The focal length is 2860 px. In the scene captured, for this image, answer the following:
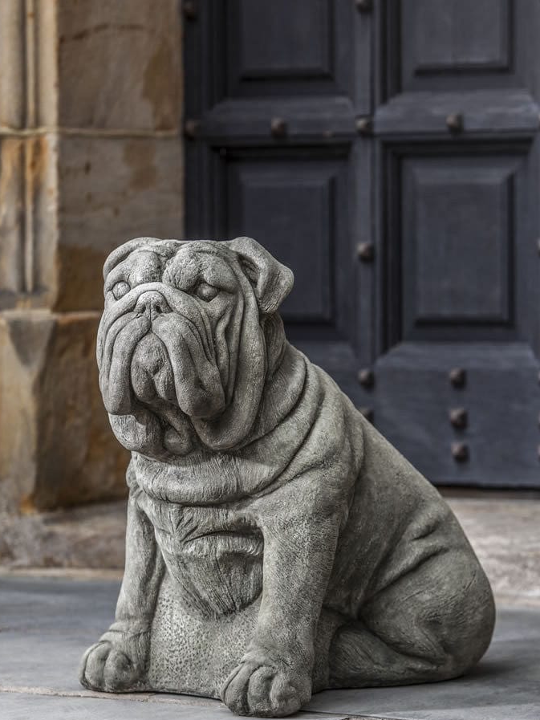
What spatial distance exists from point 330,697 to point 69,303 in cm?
329

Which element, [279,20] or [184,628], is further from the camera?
[279,20]

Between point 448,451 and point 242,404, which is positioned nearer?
point 242,404

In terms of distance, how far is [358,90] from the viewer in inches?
382

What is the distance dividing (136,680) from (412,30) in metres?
3.58

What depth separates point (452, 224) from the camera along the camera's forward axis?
9.56 meters

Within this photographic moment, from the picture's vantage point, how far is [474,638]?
22.2ft

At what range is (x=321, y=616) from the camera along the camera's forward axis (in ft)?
21.5

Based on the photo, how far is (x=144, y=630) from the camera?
6643 mm

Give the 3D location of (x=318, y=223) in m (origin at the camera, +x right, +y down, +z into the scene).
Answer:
(0.17, -0.47, 9.84)

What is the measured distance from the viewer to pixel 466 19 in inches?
372

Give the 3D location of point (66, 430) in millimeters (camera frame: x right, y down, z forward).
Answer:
(-682, 236, 9567)

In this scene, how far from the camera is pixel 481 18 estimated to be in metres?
9.43

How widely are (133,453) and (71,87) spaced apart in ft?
10.3

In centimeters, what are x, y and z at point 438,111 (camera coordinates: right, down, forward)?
(56, -83, 953)

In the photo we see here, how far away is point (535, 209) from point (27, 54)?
1.76 meters

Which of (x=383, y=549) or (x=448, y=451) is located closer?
(x=383, y=549)

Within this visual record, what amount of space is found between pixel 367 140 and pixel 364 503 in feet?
10.9

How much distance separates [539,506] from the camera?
9.29 meters

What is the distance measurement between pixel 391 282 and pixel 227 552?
339cm

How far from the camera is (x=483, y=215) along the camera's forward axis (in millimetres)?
9508
